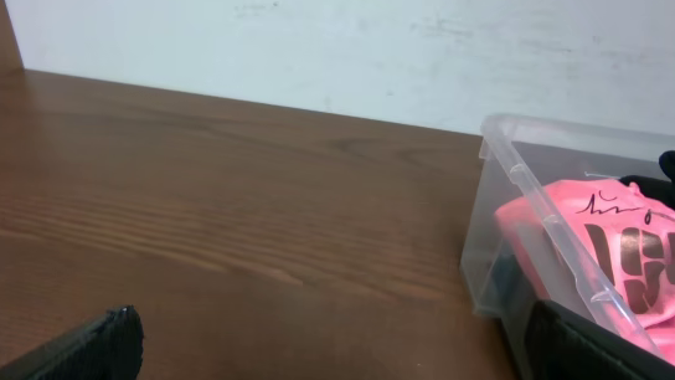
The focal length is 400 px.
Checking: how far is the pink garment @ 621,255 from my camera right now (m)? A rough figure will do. 0.22 m
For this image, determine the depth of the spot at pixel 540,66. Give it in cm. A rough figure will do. 56 cm
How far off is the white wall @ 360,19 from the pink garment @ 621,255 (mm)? 438 mm
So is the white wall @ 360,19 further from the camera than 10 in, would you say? yep
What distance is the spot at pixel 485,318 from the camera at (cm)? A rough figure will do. 32 cm
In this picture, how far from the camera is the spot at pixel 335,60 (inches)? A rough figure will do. 23 in
